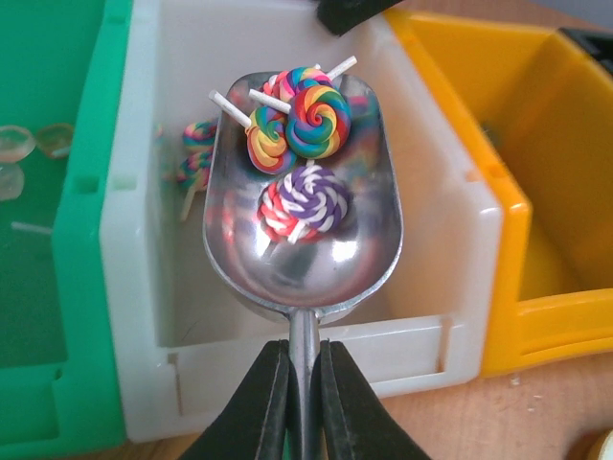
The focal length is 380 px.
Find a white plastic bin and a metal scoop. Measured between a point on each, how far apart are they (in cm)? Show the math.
White plastic bin: pixel (184, 380), depth ≈ 11.2 cm
Metal scoop: pixel (303, 283), depth ≈ 12.1 cm
Gap across the image ≈ 4.6 cm
Depth gap = 12.1 - 11.2 = 0.9 cm
Straight-line distance = sqrt(gap across the image^2 + depth gap^2) = sqrt(4.6^2 + 0.9^2) = 4.7 cm
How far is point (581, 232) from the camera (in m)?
0.218
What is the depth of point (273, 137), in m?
0.139
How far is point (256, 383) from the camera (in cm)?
7.0
